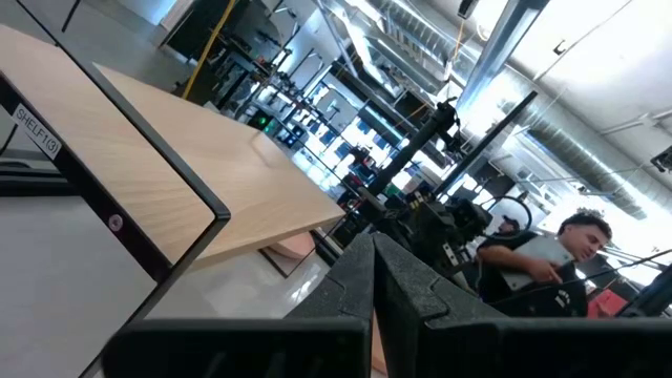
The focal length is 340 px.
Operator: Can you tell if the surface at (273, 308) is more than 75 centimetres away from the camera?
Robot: no
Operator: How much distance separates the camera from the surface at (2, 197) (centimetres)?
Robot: roughly 28.9 centimetres
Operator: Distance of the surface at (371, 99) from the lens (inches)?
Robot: roughly 168.7 inches
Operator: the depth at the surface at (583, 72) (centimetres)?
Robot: roughly 282.3 centimetres
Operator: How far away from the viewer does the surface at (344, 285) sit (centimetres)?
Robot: roughly 7.0 centimetres
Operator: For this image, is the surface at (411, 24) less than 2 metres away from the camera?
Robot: no
